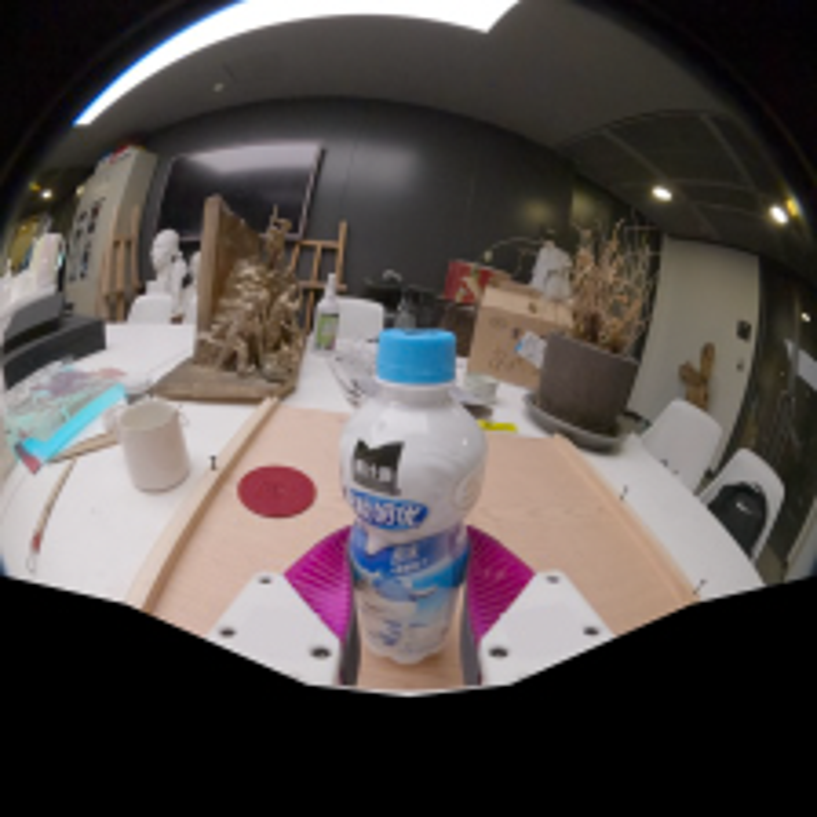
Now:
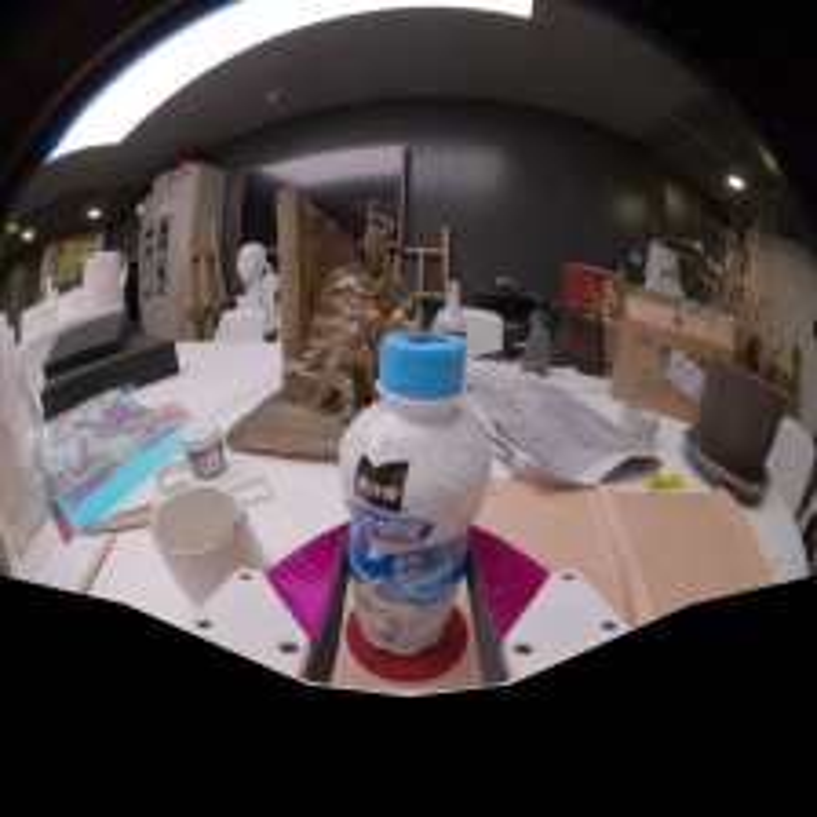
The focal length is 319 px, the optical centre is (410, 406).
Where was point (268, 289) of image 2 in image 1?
[175, 275]
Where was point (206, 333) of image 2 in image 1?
[118, 317]
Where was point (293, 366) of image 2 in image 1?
[204, 335]
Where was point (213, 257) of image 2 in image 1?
[131, 242]
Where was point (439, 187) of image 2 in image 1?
[345, 184]
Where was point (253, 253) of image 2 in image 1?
[167, 239]
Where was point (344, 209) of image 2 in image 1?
[255, 198]
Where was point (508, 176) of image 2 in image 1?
[413, 177]
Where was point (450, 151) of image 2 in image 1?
[363, 150]
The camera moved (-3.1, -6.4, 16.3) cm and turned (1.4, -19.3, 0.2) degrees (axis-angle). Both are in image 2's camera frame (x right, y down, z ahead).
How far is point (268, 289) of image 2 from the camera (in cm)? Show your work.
In image 1: (175, 275)
Lens distortion: too large to triangulate
Depth by eye ~ 220.9 cm
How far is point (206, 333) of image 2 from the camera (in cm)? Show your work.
In image 1: (118, 317)
Lens distortion: too large to triangulate
Depth by eye ~ 240.2 cm
